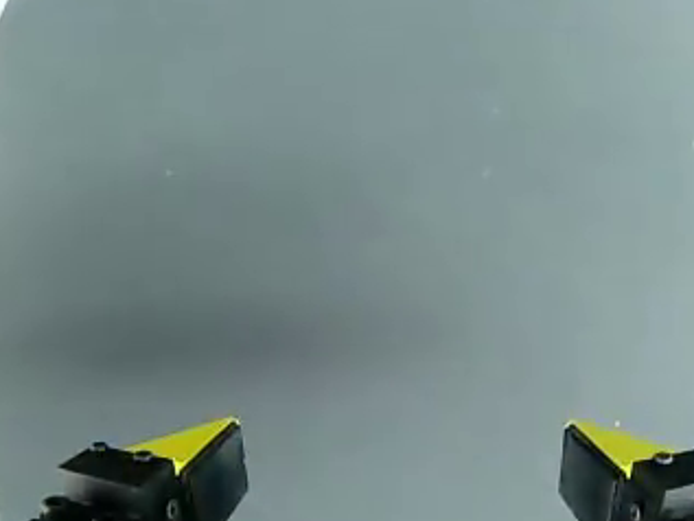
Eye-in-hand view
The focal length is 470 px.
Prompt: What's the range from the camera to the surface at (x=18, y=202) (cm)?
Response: 27.6

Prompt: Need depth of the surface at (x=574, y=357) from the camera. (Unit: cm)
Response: 26.6

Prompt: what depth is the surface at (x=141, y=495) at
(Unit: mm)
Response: 68

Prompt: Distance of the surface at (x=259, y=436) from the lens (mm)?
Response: 263

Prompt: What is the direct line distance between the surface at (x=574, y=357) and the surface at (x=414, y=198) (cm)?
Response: 14.5

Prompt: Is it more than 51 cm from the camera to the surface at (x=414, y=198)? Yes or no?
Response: no

